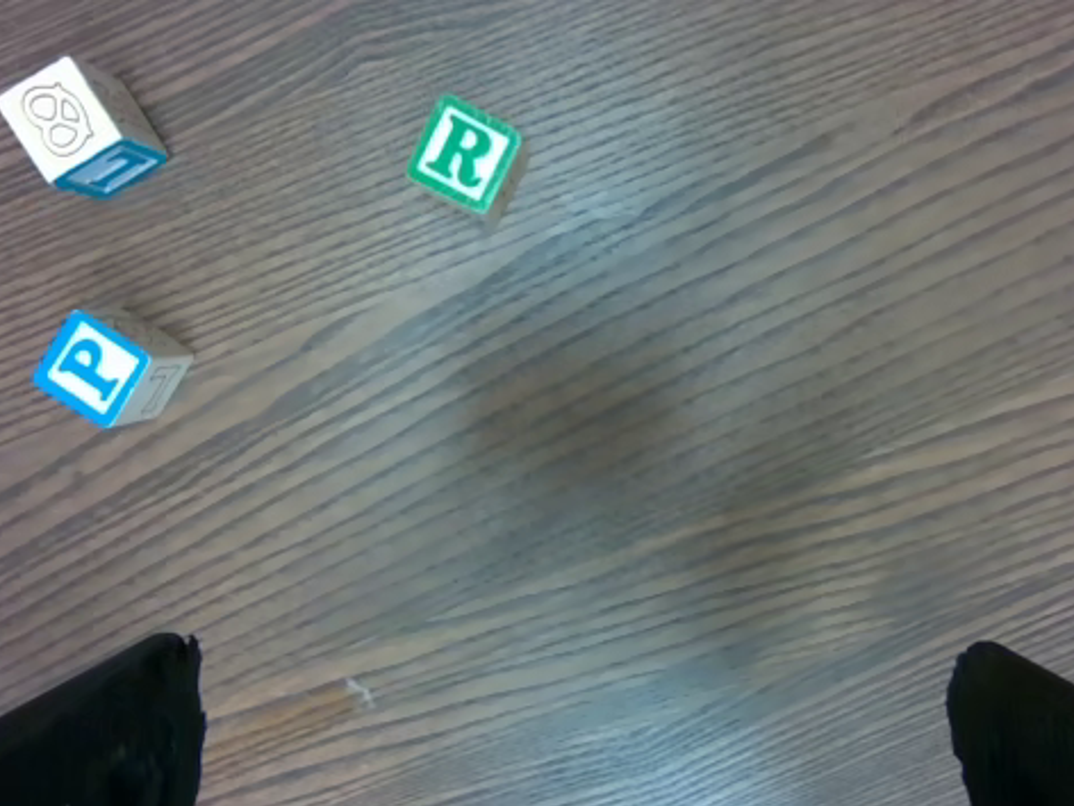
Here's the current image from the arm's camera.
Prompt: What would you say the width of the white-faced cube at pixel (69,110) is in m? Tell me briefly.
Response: In reality, the white-faced cube at pixel (69,110) is 0.039 metres wide.

